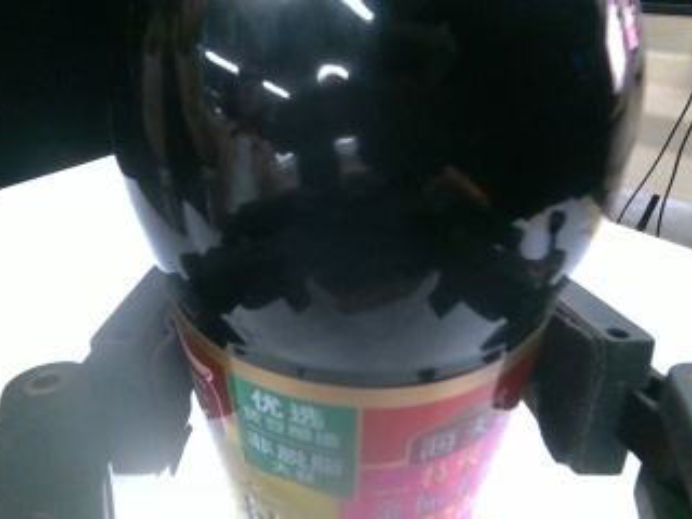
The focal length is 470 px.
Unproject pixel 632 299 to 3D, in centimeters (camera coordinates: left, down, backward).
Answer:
(-15.5, 2.2, -27.0)

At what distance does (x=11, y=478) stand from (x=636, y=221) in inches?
60.23

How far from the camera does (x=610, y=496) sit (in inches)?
6.99

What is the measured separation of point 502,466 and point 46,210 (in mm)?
360

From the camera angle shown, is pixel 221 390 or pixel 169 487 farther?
pixel 169 487

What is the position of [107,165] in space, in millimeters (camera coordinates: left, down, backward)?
(224, -89, -421)

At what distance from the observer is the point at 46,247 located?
0.306 meters

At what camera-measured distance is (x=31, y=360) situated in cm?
22.2

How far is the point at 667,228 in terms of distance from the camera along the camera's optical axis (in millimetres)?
1303

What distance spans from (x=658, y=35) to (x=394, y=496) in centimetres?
136.9

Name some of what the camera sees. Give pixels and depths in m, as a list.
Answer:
- label (323, 455): 0.059 m

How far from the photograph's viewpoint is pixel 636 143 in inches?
48.96

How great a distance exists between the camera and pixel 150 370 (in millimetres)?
69

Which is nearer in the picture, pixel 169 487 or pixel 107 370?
pixel 107 370

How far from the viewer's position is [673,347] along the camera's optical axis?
0.787ft

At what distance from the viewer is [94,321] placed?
24.7 centimetres

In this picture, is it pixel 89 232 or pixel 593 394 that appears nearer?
pixel 593 394

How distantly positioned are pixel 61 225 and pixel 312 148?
1.183 feet
